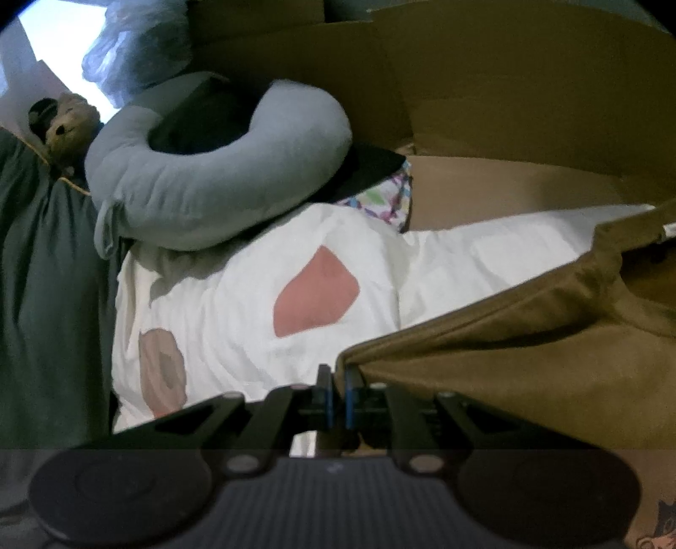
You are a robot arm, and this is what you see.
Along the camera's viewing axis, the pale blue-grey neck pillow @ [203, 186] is 8.2 inches out.
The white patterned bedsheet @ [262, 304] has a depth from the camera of 8.8 inches.
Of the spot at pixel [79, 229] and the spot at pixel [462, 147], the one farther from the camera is the spot at pixel [462, 147].
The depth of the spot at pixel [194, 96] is 10.8 inches.
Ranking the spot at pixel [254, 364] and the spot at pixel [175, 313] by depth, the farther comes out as the spot at pixel [175, 313].
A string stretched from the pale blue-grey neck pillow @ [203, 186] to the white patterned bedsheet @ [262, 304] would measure 3.9 inches.
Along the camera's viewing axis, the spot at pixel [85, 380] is 9.3 inches out.
